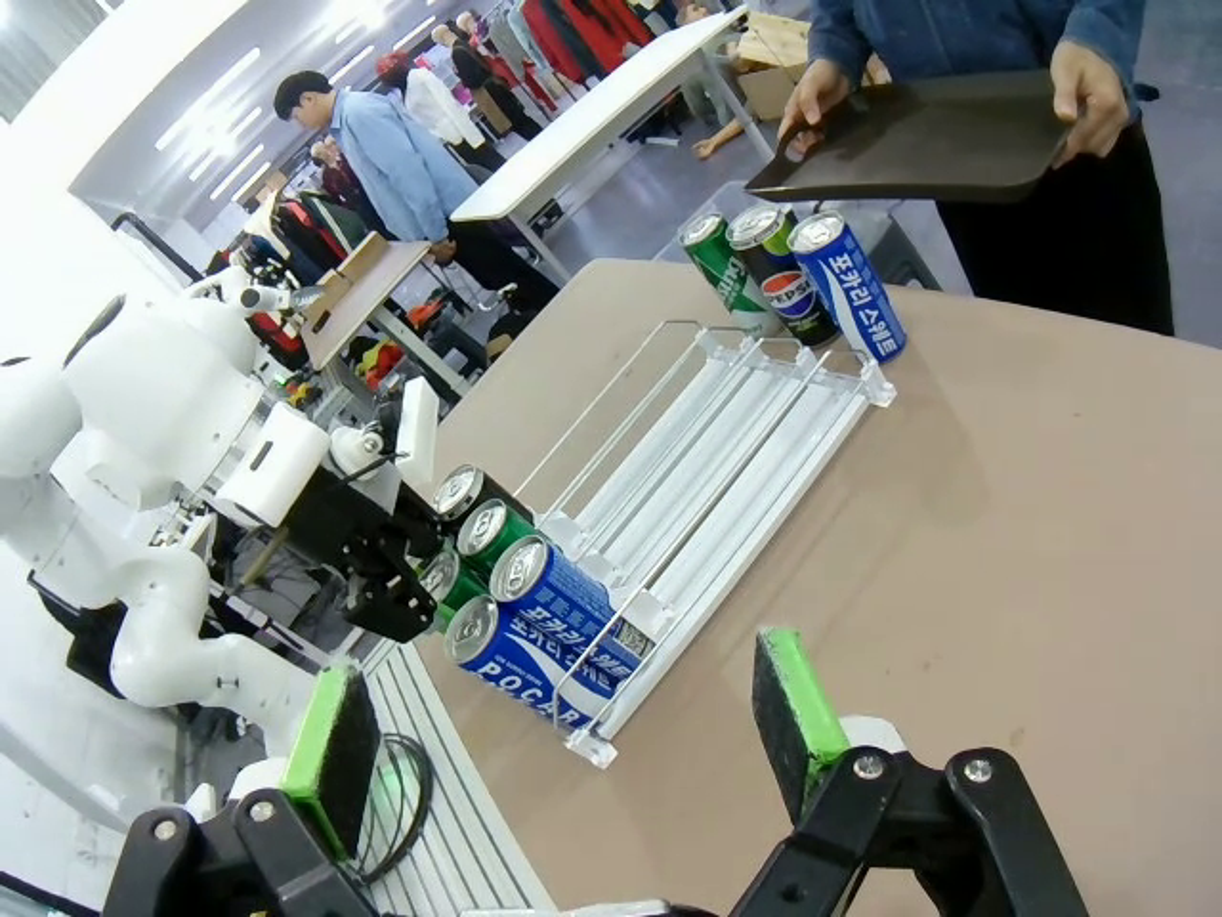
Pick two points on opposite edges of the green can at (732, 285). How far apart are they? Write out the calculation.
Physical span: about 13.5 cm
Opposite edges: (695, 217), (759, 335)
Apparent span = sqrt((759 - 695)^2 + (335 - 217)^2) = 134 px
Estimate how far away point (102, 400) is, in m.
0.35
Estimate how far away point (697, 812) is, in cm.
42.1
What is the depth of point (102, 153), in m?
3.13
